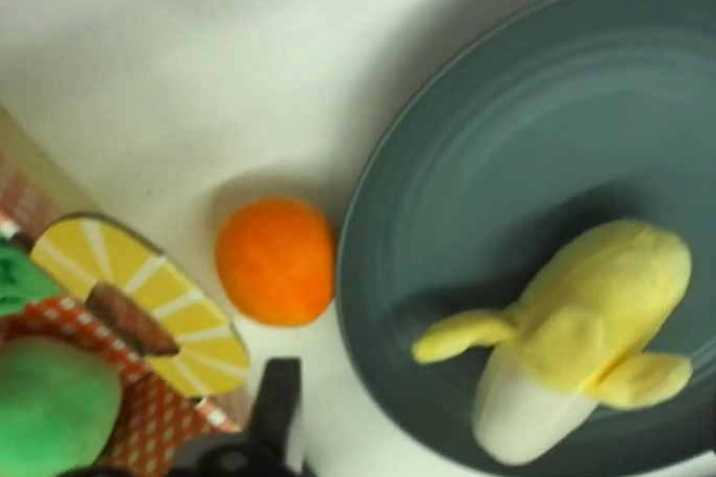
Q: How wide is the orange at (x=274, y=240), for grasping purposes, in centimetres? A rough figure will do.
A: I'd say 5 centimetres.
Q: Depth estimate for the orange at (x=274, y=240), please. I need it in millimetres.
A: Roughly 309 millimetres from the viewpoint.
